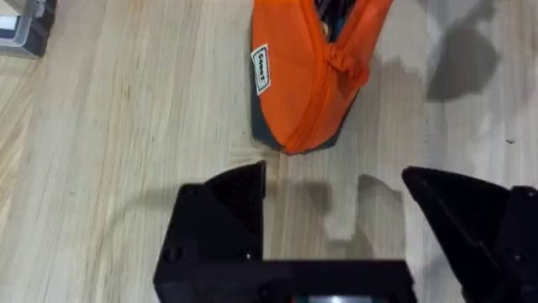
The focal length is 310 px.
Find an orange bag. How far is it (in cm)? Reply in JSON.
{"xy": [311, 71], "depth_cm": 20.6}
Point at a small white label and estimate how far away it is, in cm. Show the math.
Location: (261, 54)
Edge pixels: (259, 47), (262, 92)
Span in pixels = √((262 - 259)² + (92 - 47)²) = 45 px
Actual span ≈ 3.7 cm
Distance = focal length × actual span / span in pixels = 310 × 3.7 / 45 = 25.5 cm
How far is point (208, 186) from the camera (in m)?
0.16
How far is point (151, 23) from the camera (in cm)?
30.1
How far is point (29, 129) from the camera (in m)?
0.28
